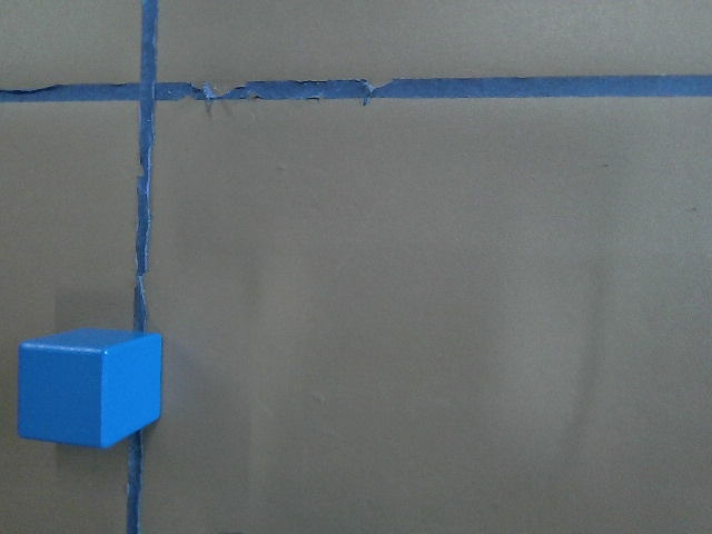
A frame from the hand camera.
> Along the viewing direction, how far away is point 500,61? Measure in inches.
Somewhere near 10.1in.
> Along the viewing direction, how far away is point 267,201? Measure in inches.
Somewhere near 11.1in.
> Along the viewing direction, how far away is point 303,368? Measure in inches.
Somewhere near 11.0in.
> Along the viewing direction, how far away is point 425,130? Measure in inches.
Somewhere near 10.4in.
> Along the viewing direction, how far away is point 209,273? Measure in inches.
Somewhere near 11.3in.
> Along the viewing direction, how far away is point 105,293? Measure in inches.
Somewhere near 11.8in.
